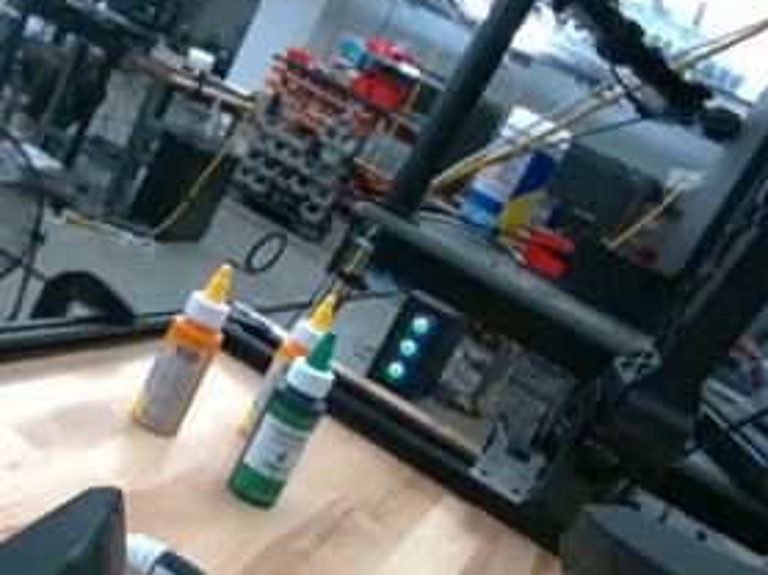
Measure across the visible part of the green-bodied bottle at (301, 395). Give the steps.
Physical size ≈ 12.3 cm
Endpoints: (246, 501), (333, 335)
Size in pixels = sqrt((333 - 246)^2 + (501 - 335)^2) = 187 px
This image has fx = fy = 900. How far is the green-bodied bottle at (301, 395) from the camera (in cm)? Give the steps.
Depth = focal length * physical size / size in pixels = 900 * 12.3 / 187 = 59.2 cm
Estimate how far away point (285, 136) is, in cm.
427.2
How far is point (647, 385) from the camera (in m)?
0.697
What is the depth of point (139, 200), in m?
4.091
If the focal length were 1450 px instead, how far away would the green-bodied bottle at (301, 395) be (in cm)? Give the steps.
Depth = focal length * physical size / size in pixels = 1450 * 12.3 / 187 = 95.4 cm
